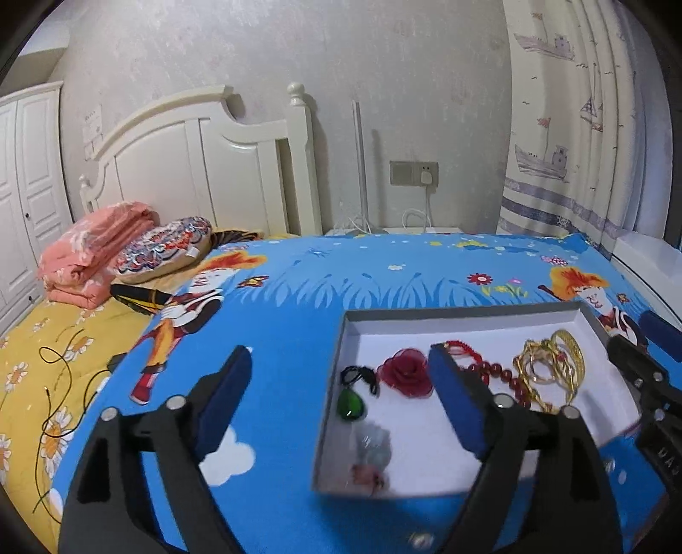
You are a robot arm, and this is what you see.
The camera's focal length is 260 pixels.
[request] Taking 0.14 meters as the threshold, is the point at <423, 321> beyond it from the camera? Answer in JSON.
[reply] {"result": true}
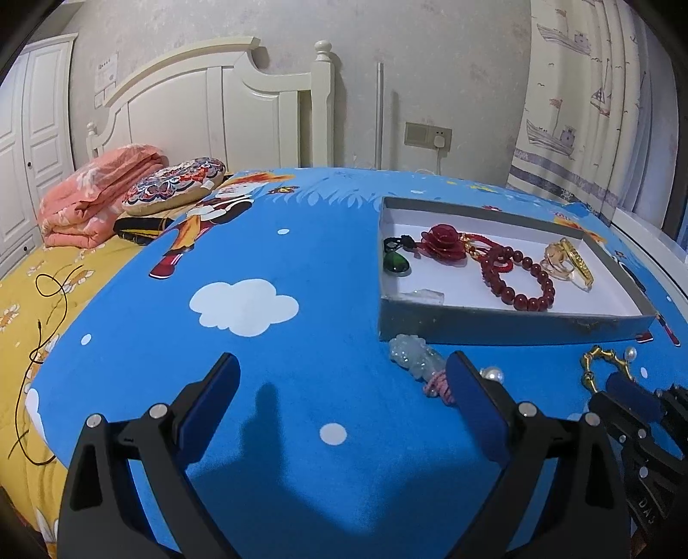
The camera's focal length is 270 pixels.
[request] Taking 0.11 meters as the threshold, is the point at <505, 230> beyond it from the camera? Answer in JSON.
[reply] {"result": true}
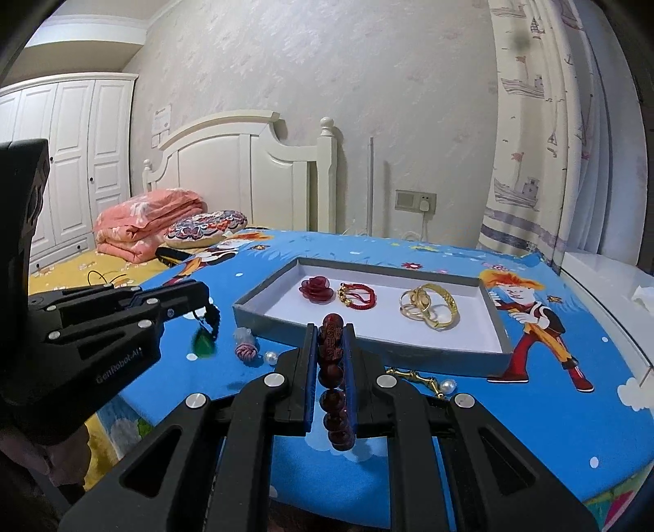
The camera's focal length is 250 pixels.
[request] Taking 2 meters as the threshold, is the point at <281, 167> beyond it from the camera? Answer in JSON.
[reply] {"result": false}
